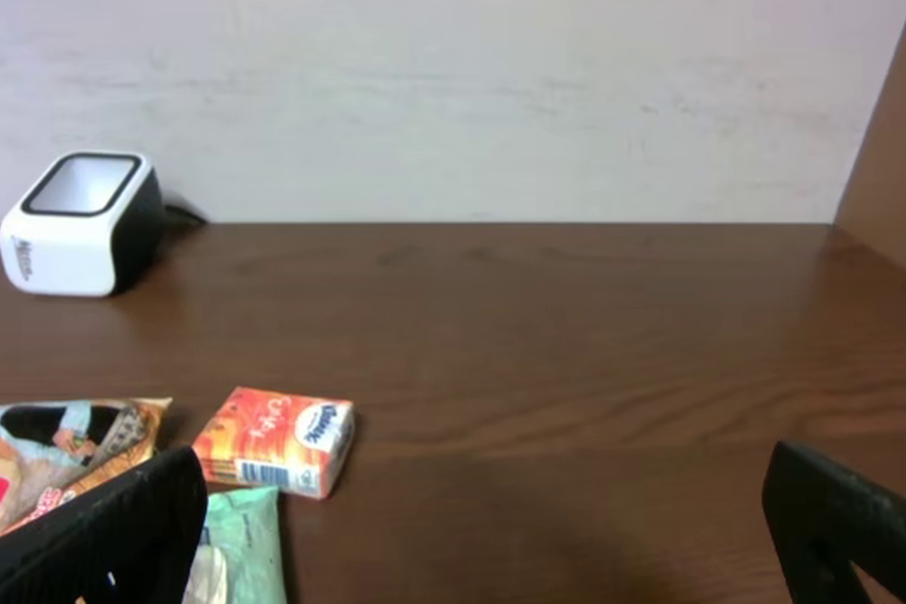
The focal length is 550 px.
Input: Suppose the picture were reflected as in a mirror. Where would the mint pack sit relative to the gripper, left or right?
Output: Right
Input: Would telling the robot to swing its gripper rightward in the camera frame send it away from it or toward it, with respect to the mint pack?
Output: Away from it
